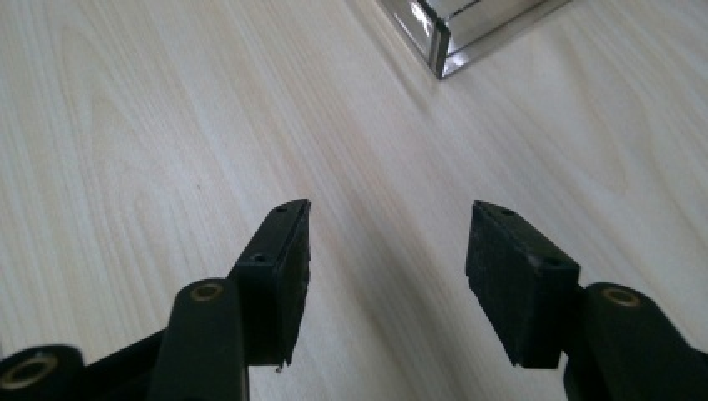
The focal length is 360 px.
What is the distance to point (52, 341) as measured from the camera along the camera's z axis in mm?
141

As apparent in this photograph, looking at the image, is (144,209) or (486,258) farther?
(144,209)

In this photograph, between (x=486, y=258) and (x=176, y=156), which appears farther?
(x=176, y=156)

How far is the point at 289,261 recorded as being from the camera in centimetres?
7.6

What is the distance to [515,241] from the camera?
0.250 feet

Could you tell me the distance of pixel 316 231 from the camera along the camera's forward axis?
0.469 ft

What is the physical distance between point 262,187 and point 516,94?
0.11 m

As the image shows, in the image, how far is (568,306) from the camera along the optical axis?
68 mm

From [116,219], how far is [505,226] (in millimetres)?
149

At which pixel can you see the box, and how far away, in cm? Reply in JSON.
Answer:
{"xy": [448, 39], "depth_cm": 12.6}

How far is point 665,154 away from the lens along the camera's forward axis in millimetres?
139

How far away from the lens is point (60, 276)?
5.75 inches

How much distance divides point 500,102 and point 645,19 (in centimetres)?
7.1

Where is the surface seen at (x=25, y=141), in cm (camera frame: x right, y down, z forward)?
(-14.5, -2.6, 16.0)

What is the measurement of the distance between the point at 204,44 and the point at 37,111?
3.19 inches

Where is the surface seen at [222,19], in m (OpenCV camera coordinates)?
(-0.060, -0.083, 0.165)

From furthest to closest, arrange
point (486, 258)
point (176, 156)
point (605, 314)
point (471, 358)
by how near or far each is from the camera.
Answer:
1. point (176, 156)
2. point (471, 358)
3. point (486, 258)
4. point (605, 314)

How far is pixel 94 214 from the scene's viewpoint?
0.15 meters
